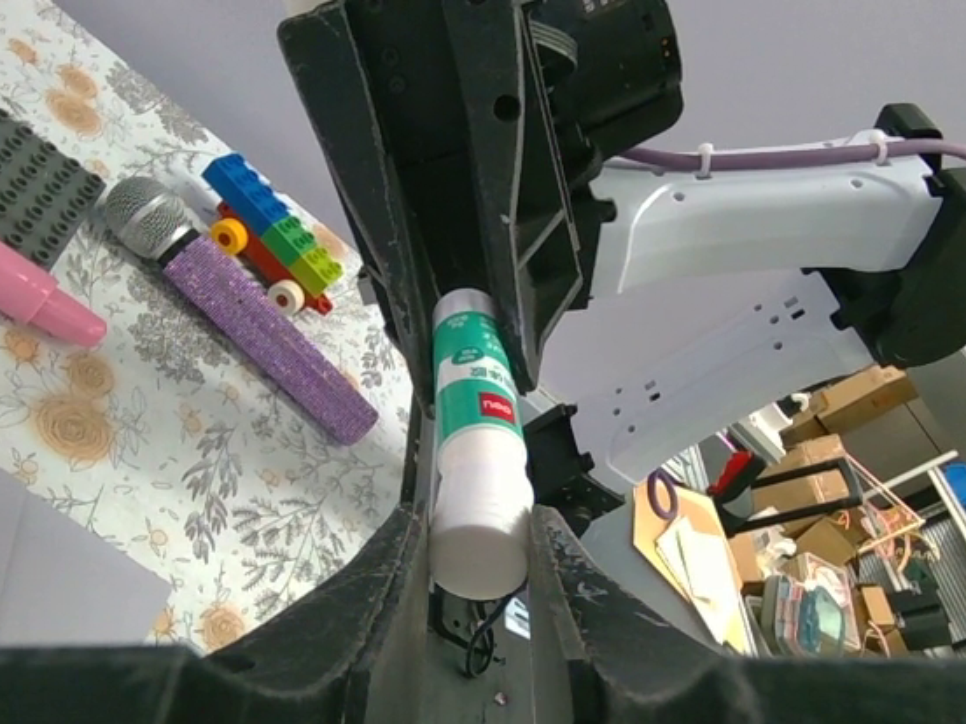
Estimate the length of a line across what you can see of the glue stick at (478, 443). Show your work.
Actual size ≈ 1.8 cm
Endpoints: (438, 443), (524, 445)
Size in pixels = √((524 - 438)² + (445 - 443)²) = 86 px
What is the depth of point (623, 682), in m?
0.062
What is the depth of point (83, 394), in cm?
43.5
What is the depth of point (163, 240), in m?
0.506
